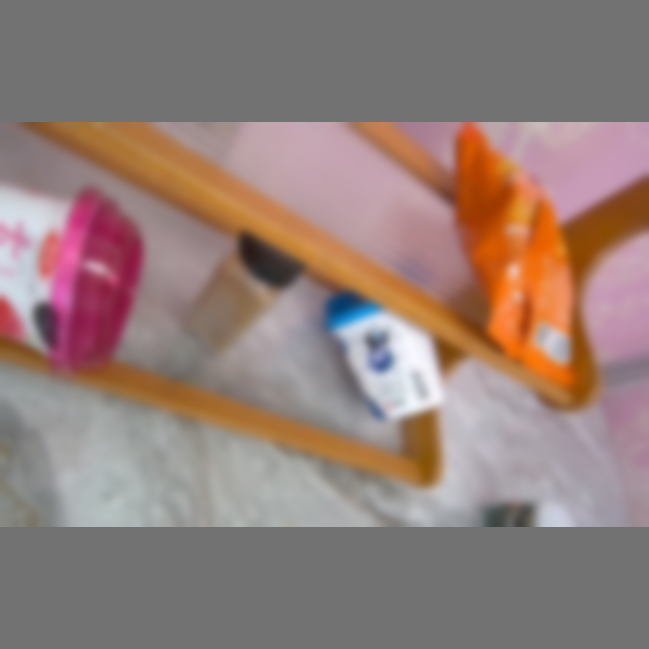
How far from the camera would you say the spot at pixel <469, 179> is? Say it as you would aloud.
two hundred seventy-four millimetres

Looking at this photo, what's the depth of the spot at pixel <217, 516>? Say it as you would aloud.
two hundred forty-eight millimetres

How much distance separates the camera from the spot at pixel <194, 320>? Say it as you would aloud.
two hundred sixty-six millimetres

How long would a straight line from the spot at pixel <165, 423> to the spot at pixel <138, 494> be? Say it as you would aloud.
fifty millimetres

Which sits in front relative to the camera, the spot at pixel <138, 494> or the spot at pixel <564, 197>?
the spot at pixel <138, 494>

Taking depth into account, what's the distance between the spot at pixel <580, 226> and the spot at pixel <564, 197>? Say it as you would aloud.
two hundred twenty-nine millimetres

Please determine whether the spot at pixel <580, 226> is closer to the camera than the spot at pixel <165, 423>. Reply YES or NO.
NO

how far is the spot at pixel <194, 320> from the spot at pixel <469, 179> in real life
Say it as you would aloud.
two hundred ten millimetres

